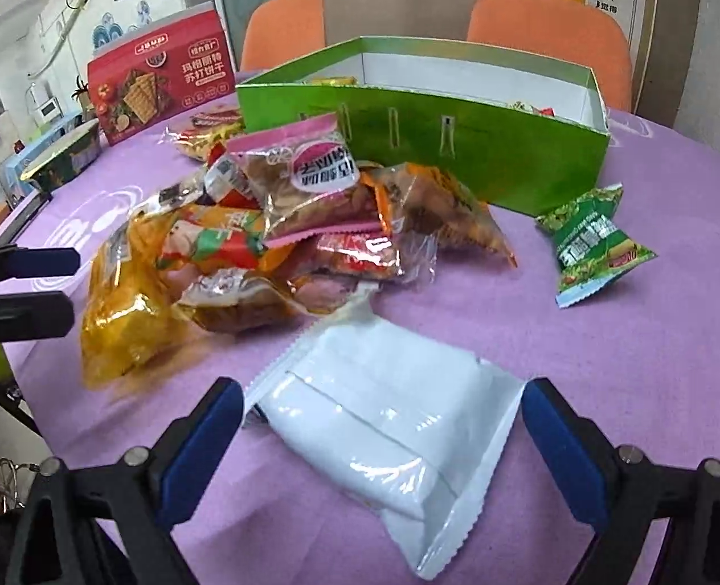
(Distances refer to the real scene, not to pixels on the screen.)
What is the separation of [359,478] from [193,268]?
131 mm

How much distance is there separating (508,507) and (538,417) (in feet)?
0.135

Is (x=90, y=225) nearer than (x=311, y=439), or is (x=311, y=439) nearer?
(x=311, y=439)

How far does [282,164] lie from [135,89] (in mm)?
422

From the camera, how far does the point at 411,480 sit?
8.8 centimetres

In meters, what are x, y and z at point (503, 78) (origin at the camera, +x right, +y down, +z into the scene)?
(0.152, -0.231, 0.303)

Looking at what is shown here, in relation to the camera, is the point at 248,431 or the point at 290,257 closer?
the point at 248,431

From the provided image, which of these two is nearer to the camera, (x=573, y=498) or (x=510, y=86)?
(x=573, y=498)

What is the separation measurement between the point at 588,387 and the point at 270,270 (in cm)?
15.9

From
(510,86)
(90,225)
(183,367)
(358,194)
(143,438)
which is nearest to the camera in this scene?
(143,438)

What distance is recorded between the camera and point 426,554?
82 mm

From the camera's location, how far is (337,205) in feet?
0.591

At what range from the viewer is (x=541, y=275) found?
169 millimetres

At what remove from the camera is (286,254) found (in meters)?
0.175

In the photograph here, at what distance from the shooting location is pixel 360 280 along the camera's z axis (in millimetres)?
176

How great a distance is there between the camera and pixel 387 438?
9.7 cm

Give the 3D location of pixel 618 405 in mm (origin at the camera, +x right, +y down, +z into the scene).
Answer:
(112, 51, 117)

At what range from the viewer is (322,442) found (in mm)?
101

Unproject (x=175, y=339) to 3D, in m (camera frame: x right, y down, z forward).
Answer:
(-0.088, 0.023, 0.150)

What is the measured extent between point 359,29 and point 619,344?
2.953 ft

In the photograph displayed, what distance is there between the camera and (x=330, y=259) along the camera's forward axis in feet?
0.571

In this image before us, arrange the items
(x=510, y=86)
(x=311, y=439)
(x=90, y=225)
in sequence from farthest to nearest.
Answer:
(x=510, y=86)
(x=90, y=225)
(x=311, y=439)

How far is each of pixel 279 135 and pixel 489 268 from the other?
0.459ft
